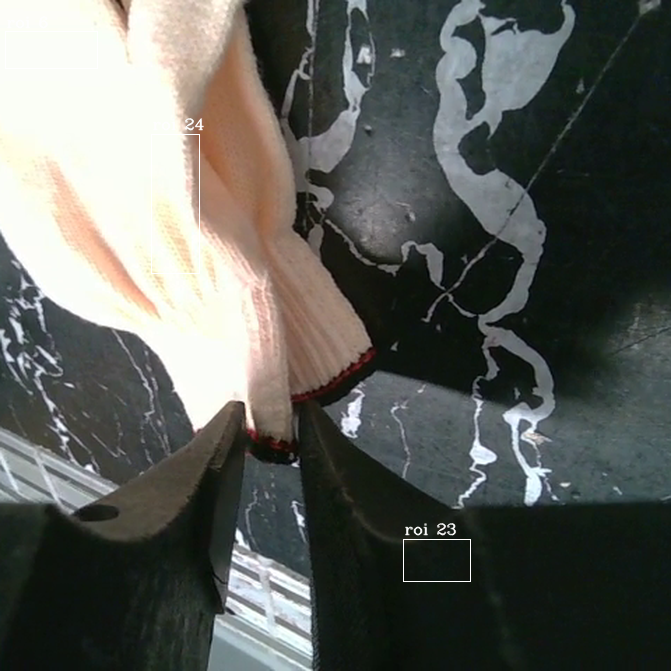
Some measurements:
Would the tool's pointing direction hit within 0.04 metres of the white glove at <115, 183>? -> no
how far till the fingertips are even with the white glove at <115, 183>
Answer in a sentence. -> Only counting the approach direction, the white glove at <115, 183> is forward of the fingertip plane by 0.046 metres.
